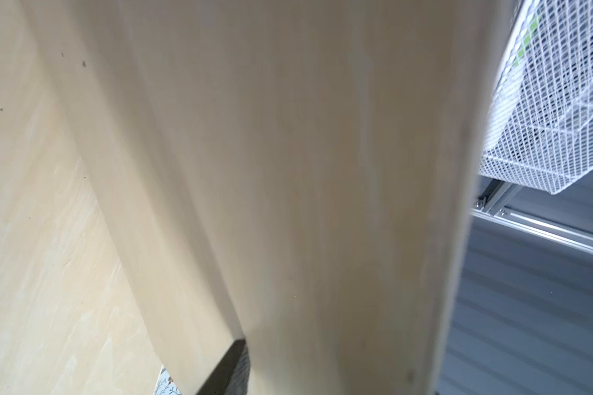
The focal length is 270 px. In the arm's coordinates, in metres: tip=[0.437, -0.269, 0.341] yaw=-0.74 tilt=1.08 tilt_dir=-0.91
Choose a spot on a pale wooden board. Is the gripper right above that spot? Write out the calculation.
Pale wooden board: at (46, 362)
Where the gripper would land: (0, 167)
Gap right in the image ≈ -0.058 m (as if seen from straight overhead; perspective puts the point's pixel right of the landing spot)
Gap up in the image ≈ -0.181 m
Image right, in the arm's axes = (cos(yaw), sin(yaw)) = (cos(-0.74), sin(-0.74)) = (0.738, -0.674)
Image up, in the arm's axes = (-sin(yaw), cos(yaw)) = (0.674, 0.738)
Move = gap right · image right + gap up · image up = -0.058 · (0.738, -0.674) + (-0.181) · (0.674, 0.738) = (-0.165, -0.094) m
Goal = tip + move = (0.437, -0.269) + (-0.165, -0.094) = (0.272, -0.363) m
Distance to move = √((-0.165)² + (-0.094)²) = 0.190 m
Lined up (within 0.02 m)? 0.190 ≥ 0.02, so no
